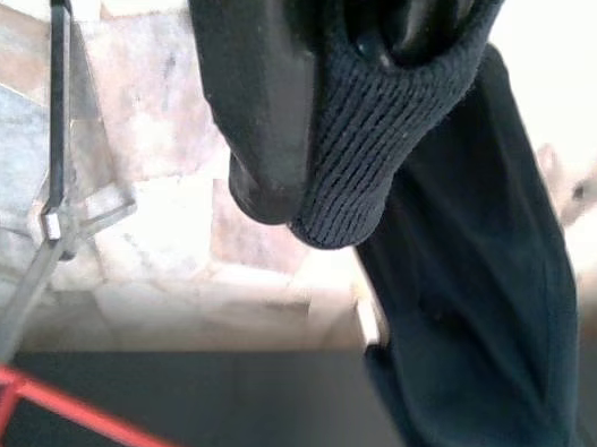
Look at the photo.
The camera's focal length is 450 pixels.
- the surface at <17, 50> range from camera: 749 mm
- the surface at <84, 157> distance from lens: 883 mm
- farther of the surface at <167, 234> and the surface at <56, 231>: the surface at <167, 234>
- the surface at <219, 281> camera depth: 1137 mm
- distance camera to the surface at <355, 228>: 88 mm
